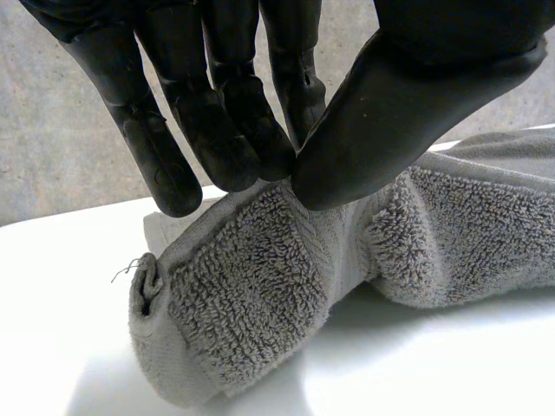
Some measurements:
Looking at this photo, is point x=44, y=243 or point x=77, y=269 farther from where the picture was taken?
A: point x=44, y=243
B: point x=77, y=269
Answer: A
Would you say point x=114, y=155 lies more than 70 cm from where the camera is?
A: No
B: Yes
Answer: A
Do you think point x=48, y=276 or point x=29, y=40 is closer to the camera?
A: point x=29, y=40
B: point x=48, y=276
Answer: B
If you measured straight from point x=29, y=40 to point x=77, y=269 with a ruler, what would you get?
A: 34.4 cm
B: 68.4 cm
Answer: A
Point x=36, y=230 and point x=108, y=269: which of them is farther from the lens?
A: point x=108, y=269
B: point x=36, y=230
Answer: B
